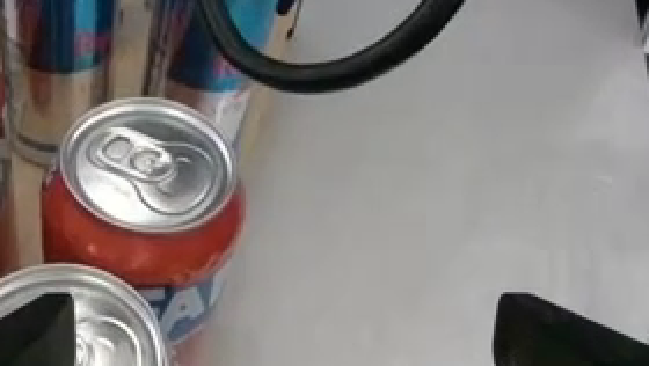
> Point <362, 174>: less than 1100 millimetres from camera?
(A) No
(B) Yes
(B)
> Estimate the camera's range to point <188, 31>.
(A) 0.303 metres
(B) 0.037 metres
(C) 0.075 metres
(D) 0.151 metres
(A)
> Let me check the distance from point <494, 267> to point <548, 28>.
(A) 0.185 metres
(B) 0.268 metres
(B)
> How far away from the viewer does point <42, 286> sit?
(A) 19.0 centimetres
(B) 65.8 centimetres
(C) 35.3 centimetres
(A)
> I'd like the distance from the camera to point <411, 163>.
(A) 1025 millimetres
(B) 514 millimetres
(B)
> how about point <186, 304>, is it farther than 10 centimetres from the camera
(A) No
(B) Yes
(B)
